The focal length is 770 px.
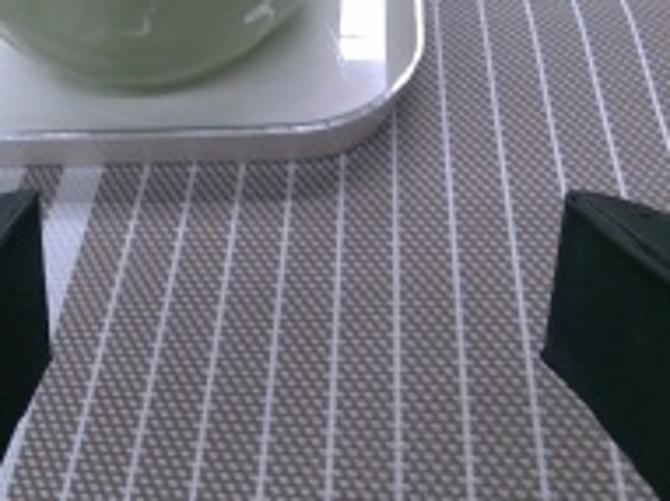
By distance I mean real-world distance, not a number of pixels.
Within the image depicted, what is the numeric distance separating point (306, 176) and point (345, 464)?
7.3cm

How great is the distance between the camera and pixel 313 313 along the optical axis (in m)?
0.17

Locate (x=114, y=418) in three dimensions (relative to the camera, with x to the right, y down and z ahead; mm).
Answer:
(-46, 35, 157)

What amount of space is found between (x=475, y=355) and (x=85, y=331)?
0.09m

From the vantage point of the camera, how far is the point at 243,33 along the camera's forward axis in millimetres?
188

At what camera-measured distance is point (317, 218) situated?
0.605ft

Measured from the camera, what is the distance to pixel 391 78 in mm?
202

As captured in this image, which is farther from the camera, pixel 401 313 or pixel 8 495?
pixel 401 313

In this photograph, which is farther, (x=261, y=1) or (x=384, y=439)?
(x=261, y=1)

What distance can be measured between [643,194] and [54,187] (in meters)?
0.14

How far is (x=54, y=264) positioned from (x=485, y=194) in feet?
0.35

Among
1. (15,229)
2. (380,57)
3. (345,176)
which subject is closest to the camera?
(15,229)

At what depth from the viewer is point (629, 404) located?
0.09 m

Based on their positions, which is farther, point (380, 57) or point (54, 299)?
point (380, 57)

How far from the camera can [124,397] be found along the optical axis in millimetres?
160

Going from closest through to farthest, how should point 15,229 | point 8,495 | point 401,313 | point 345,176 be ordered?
point 15,229 < point 8,495 < point 401,313 < point 345,176

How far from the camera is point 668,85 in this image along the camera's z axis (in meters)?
0.20

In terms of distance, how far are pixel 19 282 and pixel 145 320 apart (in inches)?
3.41

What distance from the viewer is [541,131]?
19.6 cm

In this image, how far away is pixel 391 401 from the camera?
158 mm

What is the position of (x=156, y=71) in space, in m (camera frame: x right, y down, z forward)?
(-0.046, -0.046, 0.190)

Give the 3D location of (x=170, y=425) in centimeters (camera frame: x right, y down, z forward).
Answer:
(-3.4, 3.6, 15.6)

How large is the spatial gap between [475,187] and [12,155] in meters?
0.12
